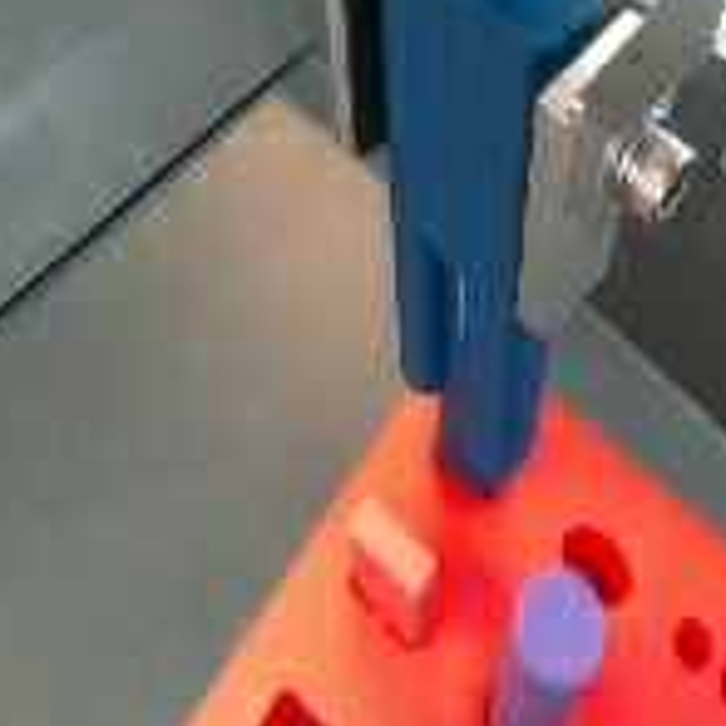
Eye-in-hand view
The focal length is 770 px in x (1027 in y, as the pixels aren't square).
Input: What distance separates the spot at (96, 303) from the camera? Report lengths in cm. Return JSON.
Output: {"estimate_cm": 53}
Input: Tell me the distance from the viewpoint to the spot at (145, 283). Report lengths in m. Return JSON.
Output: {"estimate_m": 0.53}
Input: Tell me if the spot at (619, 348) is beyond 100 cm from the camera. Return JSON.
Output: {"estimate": false}
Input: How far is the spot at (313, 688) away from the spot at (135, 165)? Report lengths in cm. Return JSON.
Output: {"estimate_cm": 32}
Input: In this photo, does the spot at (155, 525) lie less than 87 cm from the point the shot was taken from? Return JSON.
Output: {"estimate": true}
